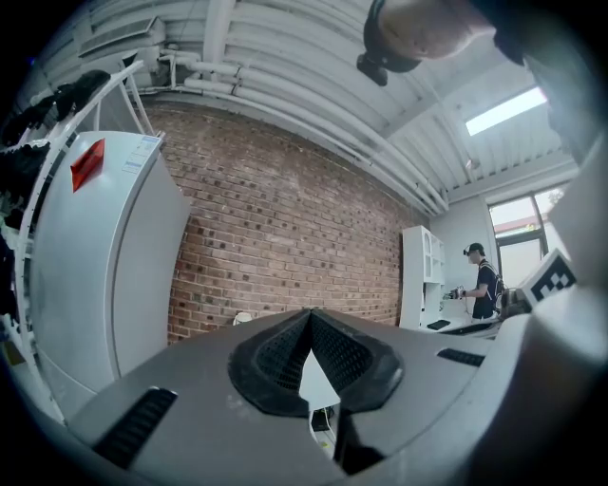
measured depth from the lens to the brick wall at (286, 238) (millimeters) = 1004
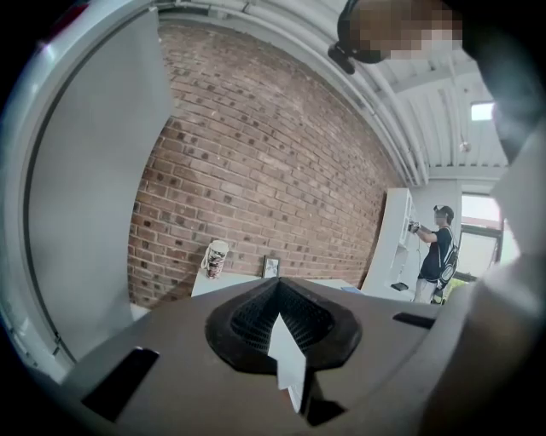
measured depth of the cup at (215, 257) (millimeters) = 527
